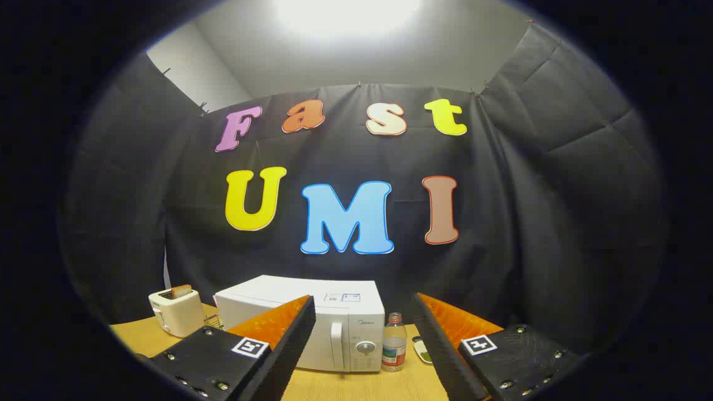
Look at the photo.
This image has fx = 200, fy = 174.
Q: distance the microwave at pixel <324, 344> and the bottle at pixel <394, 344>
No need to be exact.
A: Approximately 6 inches.
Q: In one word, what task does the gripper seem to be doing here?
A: Reaching
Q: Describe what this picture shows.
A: A gripper with orange and black fingers faces a wooden table holding a white microwave, a bottle and a small cream-colored appliance, with colorful letters on a black curtain behind.
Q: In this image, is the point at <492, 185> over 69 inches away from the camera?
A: No.
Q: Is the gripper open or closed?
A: The gripper is open.
